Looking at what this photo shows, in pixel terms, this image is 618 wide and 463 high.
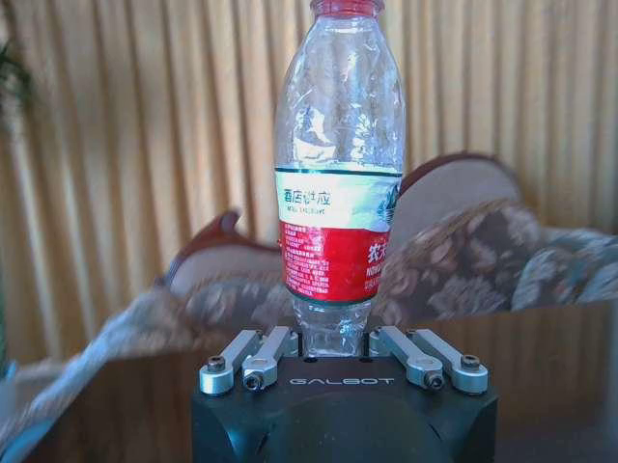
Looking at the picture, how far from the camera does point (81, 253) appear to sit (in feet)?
6.626

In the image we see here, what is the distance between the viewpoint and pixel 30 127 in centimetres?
190.8

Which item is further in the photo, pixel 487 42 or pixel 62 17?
pixel 487 42

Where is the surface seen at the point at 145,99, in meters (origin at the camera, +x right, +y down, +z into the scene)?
(-0.868, -0.718, 1.983)

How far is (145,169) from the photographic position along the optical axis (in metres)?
2.039

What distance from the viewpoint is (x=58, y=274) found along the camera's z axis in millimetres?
2015

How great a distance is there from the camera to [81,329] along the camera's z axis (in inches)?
81.74

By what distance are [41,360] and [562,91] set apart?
136.22 inches

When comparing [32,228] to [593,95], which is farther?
[593,95]

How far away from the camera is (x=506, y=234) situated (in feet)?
4.855

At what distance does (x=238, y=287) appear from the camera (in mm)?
1372

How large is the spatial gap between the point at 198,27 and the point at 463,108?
157.7 cm

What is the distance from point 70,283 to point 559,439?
229.8cm

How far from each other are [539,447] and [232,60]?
2130mm

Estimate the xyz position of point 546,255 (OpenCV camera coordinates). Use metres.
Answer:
(0.845, 0.067, 1.354)

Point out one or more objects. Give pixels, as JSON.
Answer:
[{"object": "bottle", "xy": [338, 184]}]

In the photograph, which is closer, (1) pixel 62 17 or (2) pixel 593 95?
(1) pixel 62 17

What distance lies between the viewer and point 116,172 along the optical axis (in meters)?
2.013
